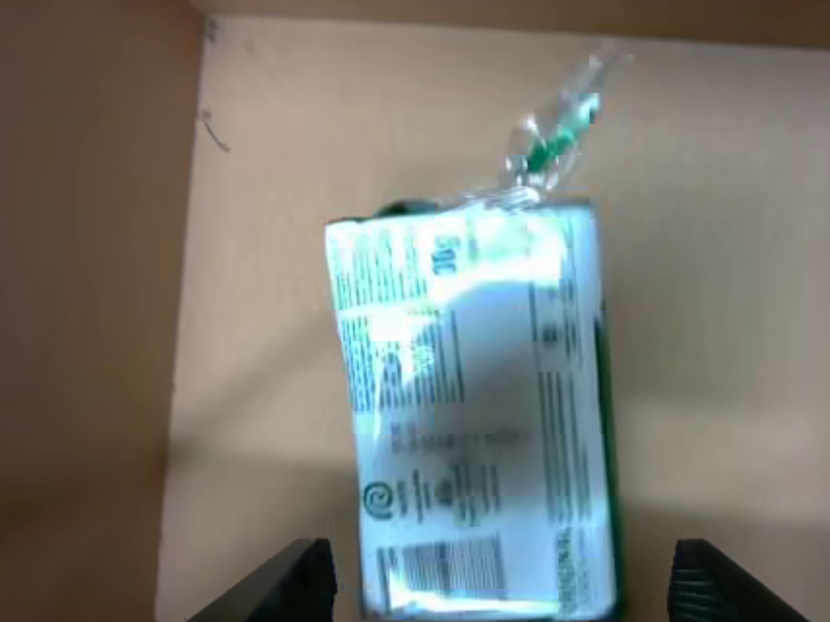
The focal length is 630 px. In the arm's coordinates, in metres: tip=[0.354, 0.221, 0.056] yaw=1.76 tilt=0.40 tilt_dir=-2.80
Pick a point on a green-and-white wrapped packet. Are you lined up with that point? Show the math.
Green-and-white wrapped packet: pixel (479, 419)
Where the gripper would land: (500, 515)
Error right in the image: about -0.004 m
Error up in the image: about 0.020 m
Image right, in the arm's axes = (cos(yaw), sin(yaw)) = (cos(1.76), sin(1.76)) = (-0.188, 0.982)
Image up, in the arm's axes = (-sin(yaw), cos(yaw)) = (-0.982, -0.188)
Move = error right * image right + error up * image up = -0.004 * (-0.188, 0.982) + 0.020 * (-0.982, -0.188) = (-0.019, -0.008) m
Goal = tip + move = (0.354, 0.221) + (-0.019, -0.008) = (0.335, 0.213) m
Length of the move = sqrt((-0.019)^2 + (-0.008)^2) = 0.021 m
Lined up (within 0.02 m)? 0.021 >= 0.02, so no
